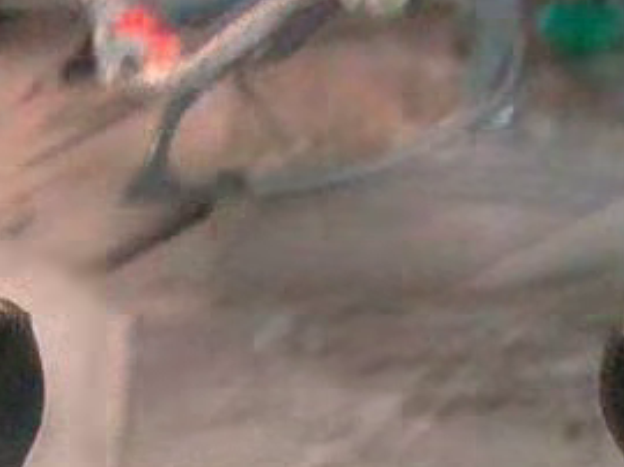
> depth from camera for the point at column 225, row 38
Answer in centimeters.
119.8 cm.
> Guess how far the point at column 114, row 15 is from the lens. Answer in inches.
53.0 in.
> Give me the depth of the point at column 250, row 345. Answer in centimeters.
111.2 cm.
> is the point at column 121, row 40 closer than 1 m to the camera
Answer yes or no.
No.
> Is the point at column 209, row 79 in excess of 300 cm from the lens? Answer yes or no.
No.
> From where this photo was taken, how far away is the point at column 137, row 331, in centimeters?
113.6 cm.
